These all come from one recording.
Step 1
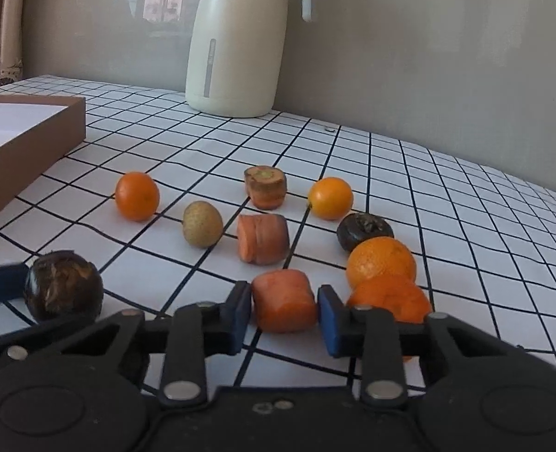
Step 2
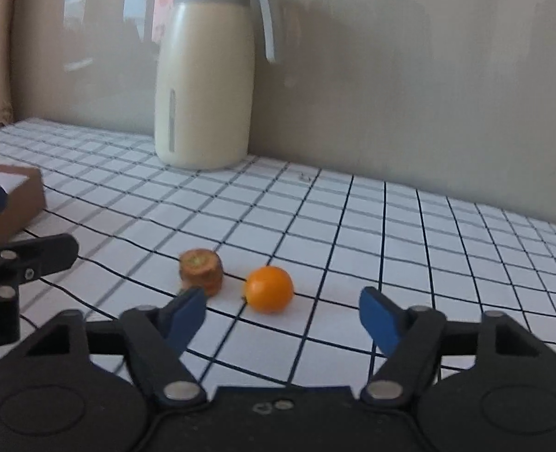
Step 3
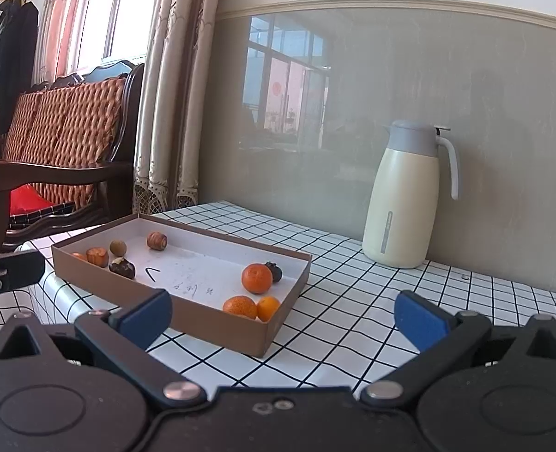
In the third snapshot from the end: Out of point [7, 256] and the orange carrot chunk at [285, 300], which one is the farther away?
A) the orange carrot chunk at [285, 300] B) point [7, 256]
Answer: B
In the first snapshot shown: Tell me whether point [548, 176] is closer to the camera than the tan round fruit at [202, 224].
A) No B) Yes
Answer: A
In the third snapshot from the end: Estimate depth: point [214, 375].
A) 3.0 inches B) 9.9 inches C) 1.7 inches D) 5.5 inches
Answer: D
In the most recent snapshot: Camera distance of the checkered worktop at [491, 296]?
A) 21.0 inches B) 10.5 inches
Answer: A
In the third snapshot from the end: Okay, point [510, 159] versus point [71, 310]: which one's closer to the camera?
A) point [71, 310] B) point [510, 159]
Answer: A
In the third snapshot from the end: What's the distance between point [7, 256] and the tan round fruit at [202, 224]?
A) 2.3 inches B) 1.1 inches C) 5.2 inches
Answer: C
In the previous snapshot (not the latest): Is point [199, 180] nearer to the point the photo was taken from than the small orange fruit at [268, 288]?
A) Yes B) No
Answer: B
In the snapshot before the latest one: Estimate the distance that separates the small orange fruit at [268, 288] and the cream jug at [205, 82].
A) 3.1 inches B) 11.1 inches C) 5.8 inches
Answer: B
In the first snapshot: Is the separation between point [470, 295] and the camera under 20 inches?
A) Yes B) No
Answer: A
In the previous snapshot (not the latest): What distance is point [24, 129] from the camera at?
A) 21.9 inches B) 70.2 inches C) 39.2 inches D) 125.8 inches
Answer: A
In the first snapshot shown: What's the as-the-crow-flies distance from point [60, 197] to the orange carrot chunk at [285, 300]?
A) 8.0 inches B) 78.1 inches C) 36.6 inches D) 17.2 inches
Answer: A
